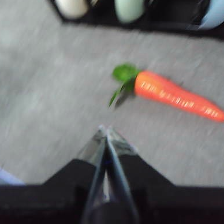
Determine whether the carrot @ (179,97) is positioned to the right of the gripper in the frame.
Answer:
yes
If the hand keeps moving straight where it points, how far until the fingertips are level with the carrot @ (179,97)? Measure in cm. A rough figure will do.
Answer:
Close to 23 cm.
